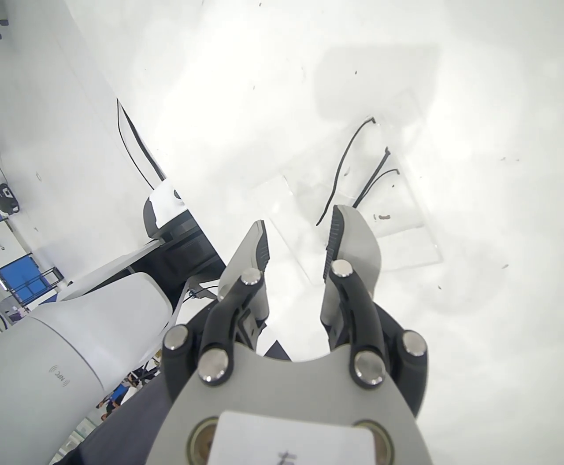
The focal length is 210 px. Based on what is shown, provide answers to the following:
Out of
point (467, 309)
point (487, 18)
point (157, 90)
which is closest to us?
point (487, 18)

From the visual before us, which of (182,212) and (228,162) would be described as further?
(182,212)

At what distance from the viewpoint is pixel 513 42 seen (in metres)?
0.09

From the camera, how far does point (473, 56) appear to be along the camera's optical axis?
104 millimetres

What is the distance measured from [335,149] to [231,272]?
0.11 meters

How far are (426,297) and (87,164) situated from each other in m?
2.50

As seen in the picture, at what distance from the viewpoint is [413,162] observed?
0.454 feet

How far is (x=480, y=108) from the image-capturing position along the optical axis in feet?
0.37

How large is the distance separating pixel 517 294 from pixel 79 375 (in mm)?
587

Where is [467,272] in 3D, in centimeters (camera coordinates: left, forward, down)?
(-13.0, 15.5, 3.7)

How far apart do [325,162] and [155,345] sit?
1.968 ft

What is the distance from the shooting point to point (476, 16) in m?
0.10

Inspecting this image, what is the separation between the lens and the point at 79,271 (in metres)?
2.72

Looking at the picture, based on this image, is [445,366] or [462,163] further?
[445,366]

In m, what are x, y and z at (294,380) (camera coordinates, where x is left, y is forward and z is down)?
(-0.001, 0.057, 0.043)

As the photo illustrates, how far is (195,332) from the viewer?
0.07 m

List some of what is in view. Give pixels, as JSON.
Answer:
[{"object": "clear tray", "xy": [396, 246]}]

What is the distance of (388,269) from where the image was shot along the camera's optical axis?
0.18 meters
